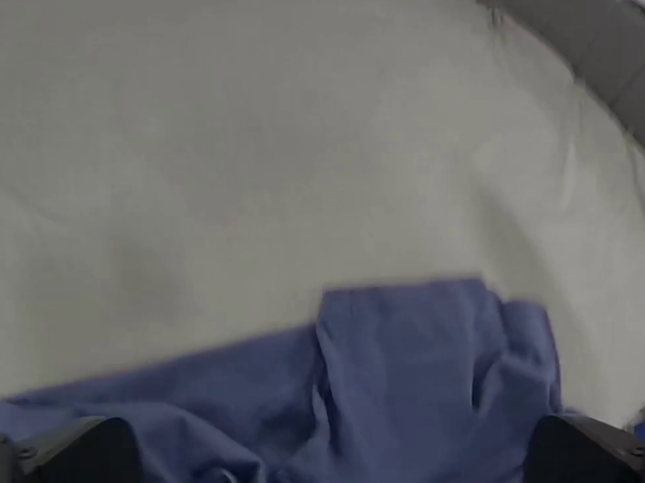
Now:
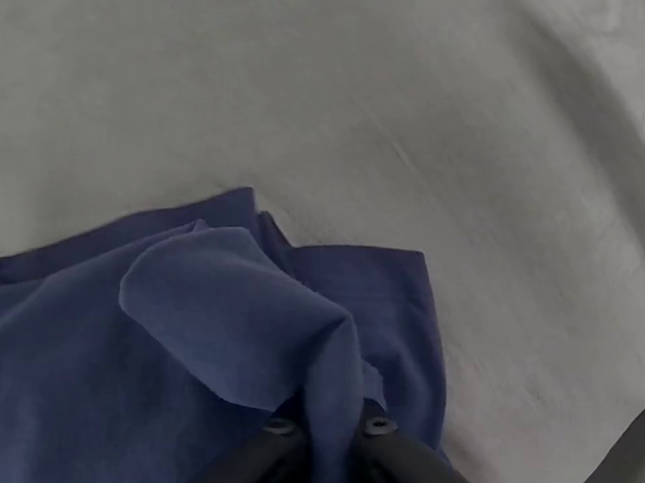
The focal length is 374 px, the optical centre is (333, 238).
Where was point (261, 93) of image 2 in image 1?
[324, 258]
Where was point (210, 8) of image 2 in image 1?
[290, 183]
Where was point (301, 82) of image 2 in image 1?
[349, 254]
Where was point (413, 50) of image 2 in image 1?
[418, 237]
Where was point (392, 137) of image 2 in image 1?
[401, 298]
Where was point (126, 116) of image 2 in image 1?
[234, 254]
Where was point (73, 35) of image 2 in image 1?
[186, 172]
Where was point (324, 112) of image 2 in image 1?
[362, 277]
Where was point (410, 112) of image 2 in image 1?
[413, 282]
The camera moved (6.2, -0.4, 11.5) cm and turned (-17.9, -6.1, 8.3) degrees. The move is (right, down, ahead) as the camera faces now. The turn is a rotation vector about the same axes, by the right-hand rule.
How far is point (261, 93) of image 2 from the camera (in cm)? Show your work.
Same point in image 1: (324, 258)
Lens distortion: too large to triangulate
Estimated depth ≈ 19.5 cm
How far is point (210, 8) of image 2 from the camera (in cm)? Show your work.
Same point in image 1: (290, 183)
Lens distortion: too large to triangulate
Estimated depth ≈ 21.0 cm
